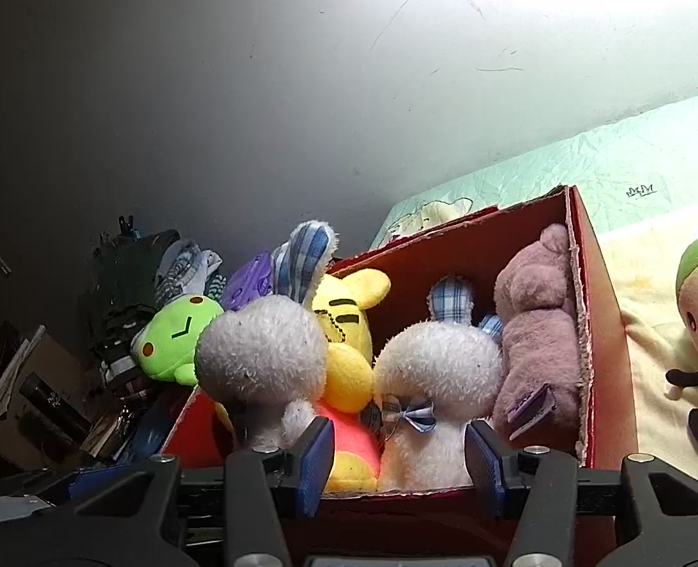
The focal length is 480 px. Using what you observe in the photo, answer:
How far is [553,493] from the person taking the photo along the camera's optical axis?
71 millimetres

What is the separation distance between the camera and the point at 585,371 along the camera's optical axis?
0.152 m

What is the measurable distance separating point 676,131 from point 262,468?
0.574 meters

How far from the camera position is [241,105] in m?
0.744

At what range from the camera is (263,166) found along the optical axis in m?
0.811

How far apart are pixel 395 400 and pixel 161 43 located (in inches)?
29.30

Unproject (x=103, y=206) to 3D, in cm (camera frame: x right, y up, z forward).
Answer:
(-59.5, 19.0, 103.3)

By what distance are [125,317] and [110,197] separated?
0.400 metres

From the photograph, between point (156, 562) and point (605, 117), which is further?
point (605, 117)

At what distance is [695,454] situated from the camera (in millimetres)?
203

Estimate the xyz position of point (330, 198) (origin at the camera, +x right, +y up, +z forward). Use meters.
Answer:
(-0.033, 0.145, 0.809)

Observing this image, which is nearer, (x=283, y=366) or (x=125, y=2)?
(x=283, y=366)

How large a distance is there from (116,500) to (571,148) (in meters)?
0.627

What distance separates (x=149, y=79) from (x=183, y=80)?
8.2 centimetres

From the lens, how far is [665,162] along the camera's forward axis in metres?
0.416

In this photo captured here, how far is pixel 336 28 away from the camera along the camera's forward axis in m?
0.609

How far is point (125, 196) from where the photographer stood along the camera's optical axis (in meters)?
0.982

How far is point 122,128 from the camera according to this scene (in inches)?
33.66

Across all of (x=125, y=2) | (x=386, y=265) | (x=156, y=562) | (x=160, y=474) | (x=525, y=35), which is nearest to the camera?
(x=156, y=562)

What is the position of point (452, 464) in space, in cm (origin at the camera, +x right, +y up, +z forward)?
(5.2, -9.2, 22.7)

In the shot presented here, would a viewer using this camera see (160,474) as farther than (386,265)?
No

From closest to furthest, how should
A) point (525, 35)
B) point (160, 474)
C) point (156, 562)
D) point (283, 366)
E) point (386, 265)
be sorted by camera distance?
point (156, 562)
point (160, 474)
point (283, 366)
point (386, 265)
point (525, 35)

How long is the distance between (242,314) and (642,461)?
0.210 meters
